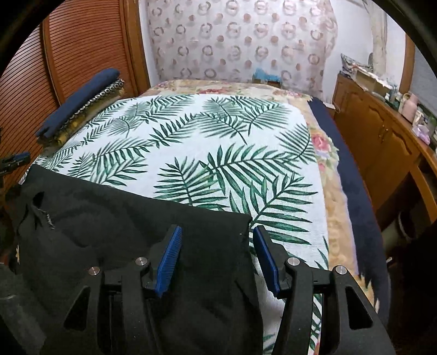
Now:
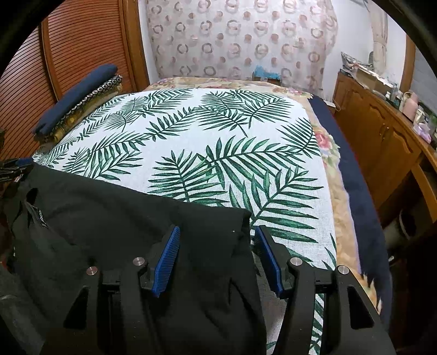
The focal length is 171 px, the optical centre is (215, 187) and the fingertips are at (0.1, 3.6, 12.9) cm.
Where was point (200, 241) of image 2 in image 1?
[205, 242]
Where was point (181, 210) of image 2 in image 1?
[184, 213]
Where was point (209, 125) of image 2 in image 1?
[211, 132]
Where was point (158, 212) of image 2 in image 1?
[162, 215]
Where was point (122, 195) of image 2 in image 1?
[128, 199]
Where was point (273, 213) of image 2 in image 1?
[270, 217]
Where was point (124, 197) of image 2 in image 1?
[129, 202]
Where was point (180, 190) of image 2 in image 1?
[184, 196]
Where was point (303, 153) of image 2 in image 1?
[300, 159]
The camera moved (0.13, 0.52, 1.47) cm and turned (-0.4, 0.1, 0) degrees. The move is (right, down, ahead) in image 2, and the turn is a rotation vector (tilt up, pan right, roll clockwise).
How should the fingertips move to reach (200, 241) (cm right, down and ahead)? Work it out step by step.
Same point in image 1: (205, 242)
Lens distortion: small
With the camera's turn undone = (205, 242) rotated by (0.4, -0.1, 0) degrees = (205, 241)
Parallax in x = 205 - 200 = 5 px, too small to triangulate
Depth by eye ≈ 12.1 cm
Right of the camera = (x - centre x) × depth / focal length = (200 - 215) × 12.1 / 171 = -1.1 cm
Down from the camera = (y - centre y) × depth / focal length = (241 - 187) × 12.1 / 171 = 3.8 cm
From the fingertips = (right, down, depth) - fingertips = (-1.1, 3.8, 12.1) - (0.1, 3.6, 12.9) = (-1.2, 0.2, -0.8) cm
Between the fingers? yes
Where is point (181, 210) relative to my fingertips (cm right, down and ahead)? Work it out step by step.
Same point in image 1: (184, 213)
Lens distortion: small
With the camera's turn undone = (184, 213) rotated by (0.4, -0.1, 0) degrees = (184, 212)
Parallax in x = 184 - 181 = 3 px, too small to triangulate
Depth by eye ≈ 13.9 cm
Right of the camera = (x - centre x) × depth / focal length = (181 - 215) × 13.9 / 171 = -2.8 cm
Down from the camera = (y - centre y) × depth / focal length = (210 - 187) × 13.9 / 171 = 1.9 cm
From the fingertips = (right, down, depth) - fingertips = (-2.8, 1.9, 13.9) - (0.1, 3.6, 12.9) = (-2.9, -1.7, 1.0) cm
Between the fingers? maybe
